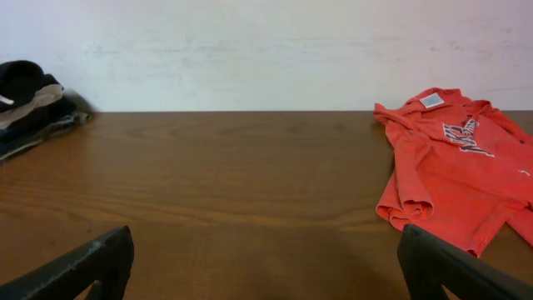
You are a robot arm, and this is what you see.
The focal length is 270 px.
Prompt: Is the red T-shirt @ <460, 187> rightward of where the gripper currently is?
Response: yes

Prompt: Estimate depth: the red T-shirt.
Response: 355 mm

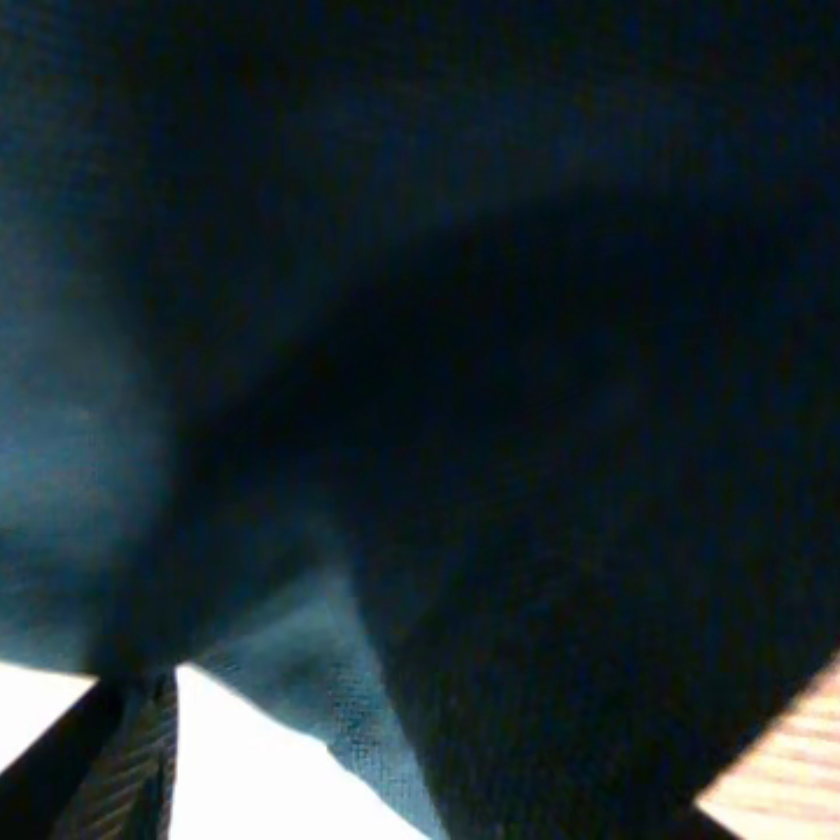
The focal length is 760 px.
Prompt: Is the black garment @ <428, 360> rightward of where the gripper currently is?
Response: yes

Prompt: Estimate depth: the black garment @ <428, 360>.
Response: 85 mm

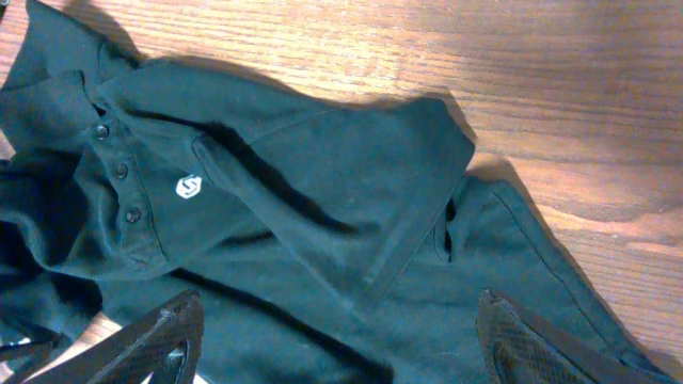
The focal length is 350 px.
Prompt: Is the tiny white logo rightward of where the gripper currently is?
Response: no

Prompt: Estimate depth: the black garment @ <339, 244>.
Response: 243 mm

